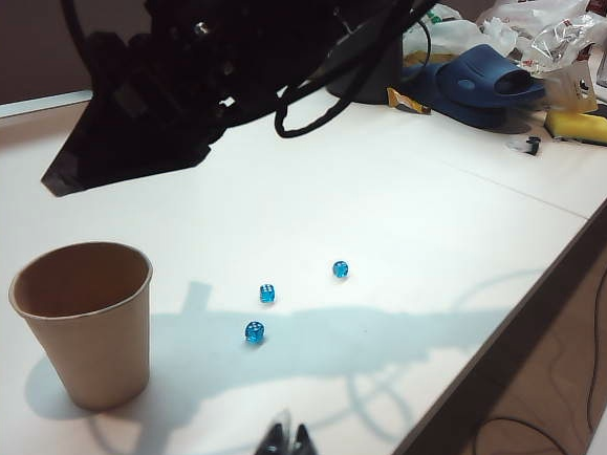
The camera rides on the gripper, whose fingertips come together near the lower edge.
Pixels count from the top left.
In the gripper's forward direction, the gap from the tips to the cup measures 14.2 cm.
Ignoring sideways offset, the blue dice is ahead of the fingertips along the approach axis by 28.3 cm.
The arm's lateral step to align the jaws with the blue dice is 5.2 cm left.
